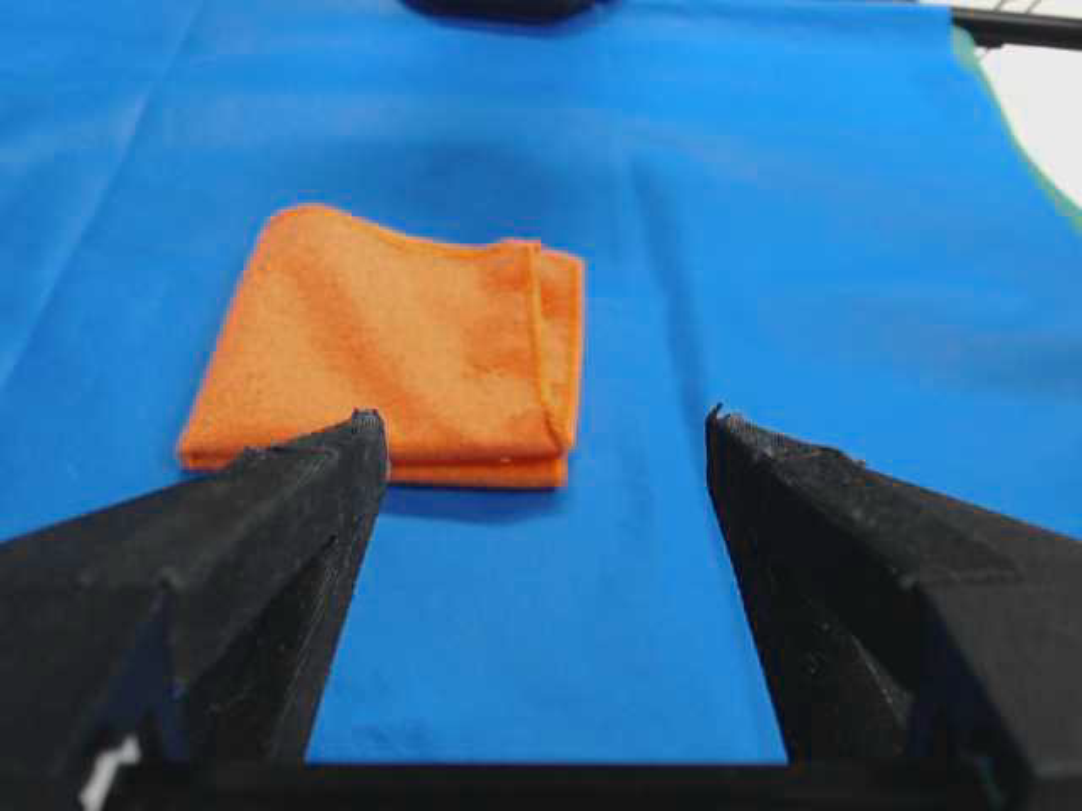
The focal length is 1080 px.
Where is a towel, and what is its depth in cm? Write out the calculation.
Pixel: (457, 338)
Edges: (220, 334), (580, 358)
Span in pixels = √((580 - 220)² + (358 - 334)²) = 361 px
Actual span ≈ 15.0 cm
Depth = focal length × actual span / span in pixels = 1080 × 15.0 / 361 = 44.9 cm
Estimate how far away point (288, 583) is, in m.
0.144
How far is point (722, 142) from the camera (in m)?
0.628
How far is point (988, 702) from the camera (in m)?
0.088
